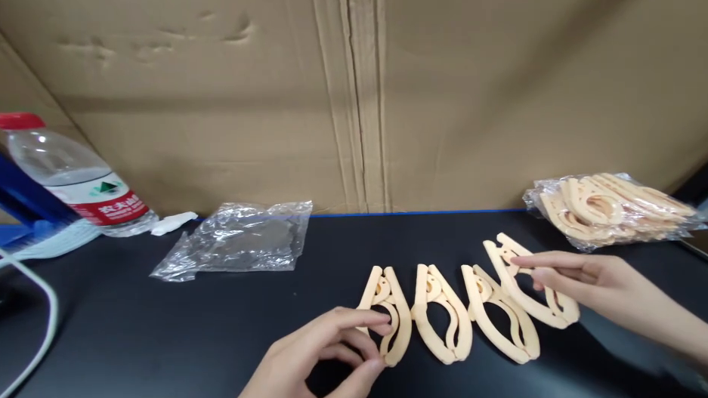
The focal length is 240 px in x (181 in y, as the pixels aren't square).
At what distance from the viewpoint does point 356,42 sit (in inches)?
11.35

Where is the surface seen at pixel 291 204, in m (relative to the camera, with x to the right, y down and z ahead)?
(-0.108, 0.012, 0.467)

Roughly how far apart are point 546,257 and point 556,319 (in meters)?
0.076

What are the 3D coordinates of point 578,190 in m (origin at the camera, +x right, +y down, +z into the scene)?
(0.356, -0.018, 0.321)

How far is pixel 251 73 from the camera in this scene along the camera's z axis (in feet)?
1.110

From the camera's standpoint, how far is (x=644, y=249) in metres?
0.311

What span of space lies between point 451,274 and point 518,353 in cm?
11.7

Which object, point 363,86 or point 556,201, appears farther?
point 556,201

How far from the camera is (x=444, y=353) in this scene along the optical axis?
0.703ft

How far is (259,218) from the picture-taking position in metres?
0.447

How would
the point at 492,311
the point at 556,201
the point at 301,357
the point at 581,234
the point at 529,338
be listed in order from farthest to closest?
the point at 556,201 → the point at 581,234 → the point at 492,311 → the point at 529,338 → the point at 301,357

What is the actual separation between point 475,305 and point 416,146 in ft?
0.945

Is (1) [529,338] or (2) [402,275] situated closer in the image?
(1) [529,338]

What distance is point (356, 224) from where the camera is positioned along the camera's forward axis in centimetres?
42.9

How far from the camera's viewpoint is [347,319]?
184mm

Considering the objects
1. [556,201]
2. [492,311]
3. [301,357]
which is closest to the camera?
[301,357]

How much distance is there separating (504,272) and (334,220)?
0.302m

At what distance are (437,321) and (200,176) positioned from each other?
45.9 centimetres

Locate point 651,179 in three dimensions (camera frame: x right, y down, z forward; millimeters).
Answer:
(581, -51, 369)

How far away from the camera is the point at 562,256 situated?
20.9cm

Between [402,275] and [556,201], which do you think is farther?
[556,201]

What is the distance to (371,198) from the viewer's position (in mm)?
444

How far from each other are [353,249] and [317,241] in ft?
0.205
